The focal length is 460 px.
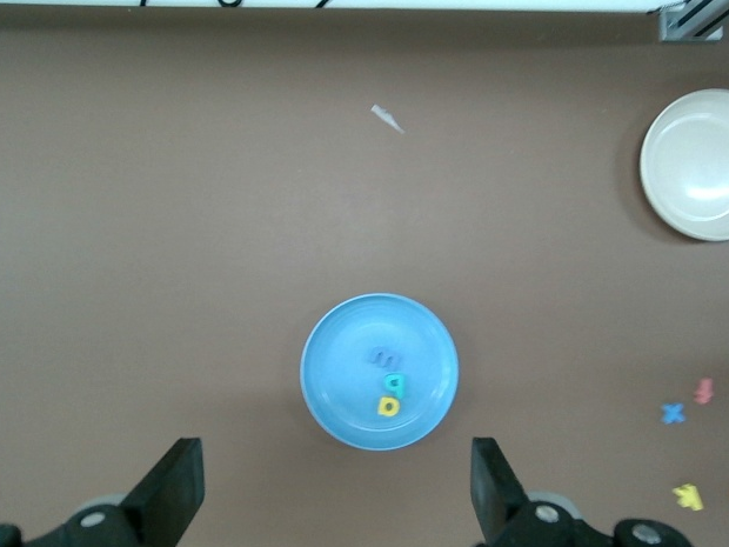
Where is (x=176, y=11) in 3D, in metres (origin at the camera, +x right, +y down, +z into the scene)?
(-0.249, -0.348, 0.603)

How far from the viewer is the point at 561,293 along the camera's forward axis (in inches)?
23.82

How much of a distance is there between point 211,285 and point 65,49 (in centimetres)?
36.5

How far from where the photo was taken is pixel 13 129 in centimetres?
59.2

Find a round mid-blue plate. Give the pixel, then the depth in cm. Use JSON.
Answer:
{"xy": [334, 394], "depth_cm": 58.8}

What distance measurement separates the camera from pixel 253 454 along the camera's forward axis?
586 mm

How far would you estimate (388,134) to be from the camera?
606 millimetres

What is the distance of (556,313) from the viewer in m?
0.604

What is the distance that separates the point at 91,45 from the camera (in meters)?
0.598

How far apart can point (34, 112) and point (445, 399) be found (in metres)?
0.649

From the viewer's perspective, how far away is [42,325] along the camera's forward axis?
1.919 ft

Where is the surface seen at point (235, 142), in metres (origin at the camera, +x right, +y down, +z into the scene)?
(-0.169, -0.172, 0.599)

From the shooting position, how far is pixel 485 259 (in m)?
0.604

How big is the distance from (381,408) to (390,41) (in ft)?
1.595

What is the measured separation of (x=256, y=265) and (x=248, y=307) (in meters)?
0.056
